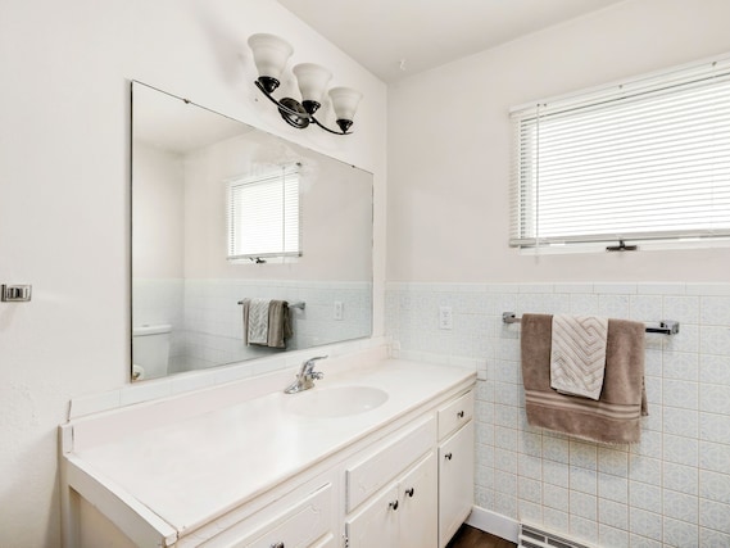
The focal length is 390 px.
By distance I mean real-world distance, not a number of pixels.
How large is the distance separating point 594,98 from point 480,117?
513 mm

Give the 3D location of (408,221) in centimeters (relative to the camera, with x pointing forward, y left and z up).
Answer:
(219, -25, 30)

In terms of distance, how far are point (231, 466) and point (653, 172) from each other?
1824 millimetres

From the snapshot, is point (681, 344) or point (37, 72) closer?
point (37, 72)

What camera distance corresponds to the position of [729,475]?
138 centimetres

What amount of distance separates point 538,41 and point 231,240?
1662mm

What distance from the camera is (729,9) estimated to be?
54.5 inches

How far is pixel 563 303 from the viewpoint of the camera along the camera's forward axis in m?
1.70

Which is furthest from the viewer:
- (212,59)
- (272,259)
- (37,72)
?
(272,259)

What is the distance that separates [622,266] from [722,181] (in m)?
0.45

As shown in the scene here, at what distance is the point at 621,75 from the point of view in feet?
5.23

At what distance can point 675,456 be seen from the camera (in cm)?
147

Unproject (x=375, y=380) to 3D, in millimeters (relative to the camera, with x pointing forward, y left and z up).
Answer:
(1793, -51, -492)

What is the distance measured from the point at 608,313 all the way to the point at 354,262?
47.5 inches

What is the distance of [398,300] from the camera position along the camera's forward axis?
2232mm

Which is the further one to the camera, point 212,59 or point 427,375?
point 427,375

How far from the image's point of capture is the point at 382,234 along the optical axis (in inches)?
89.4

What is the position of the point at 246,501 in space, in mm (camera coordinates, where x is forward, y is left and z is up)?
(839, 250, -484)

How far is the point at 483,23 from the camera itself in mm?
1735

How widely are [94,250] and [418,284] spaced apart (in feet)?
4.87

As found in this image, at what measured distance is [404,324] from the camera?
221 centimetres

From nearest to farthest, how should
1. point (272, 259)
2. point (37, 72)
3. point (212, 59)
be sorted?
point (37, 72)
point (212, 59)
point (272, 259)
